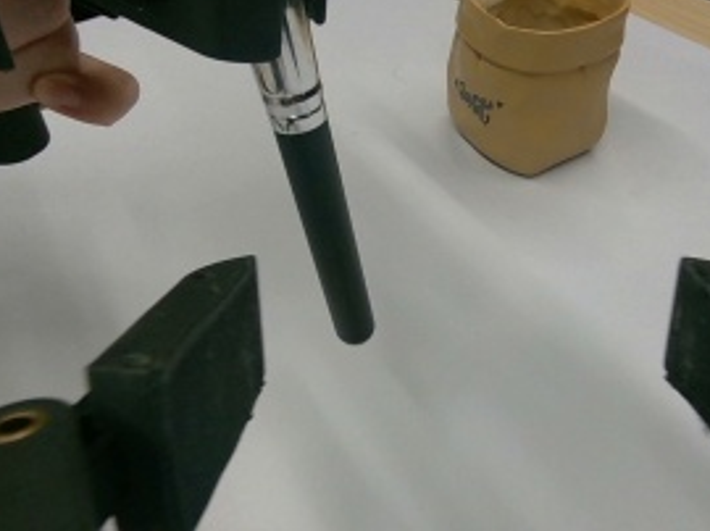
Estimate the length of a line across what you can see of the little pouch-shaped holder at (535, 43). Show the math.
Physical size ≈ 7.4 cm
Edge pixels: (450, 52), (608, 80)
Size in pixels = sqrt((608 - 450)^2 + (80 - 52)^2) = 160 px
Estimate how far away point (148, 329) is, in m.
0.07
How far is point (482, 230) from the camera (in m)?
0.26
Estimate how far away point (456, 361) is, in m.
0.21
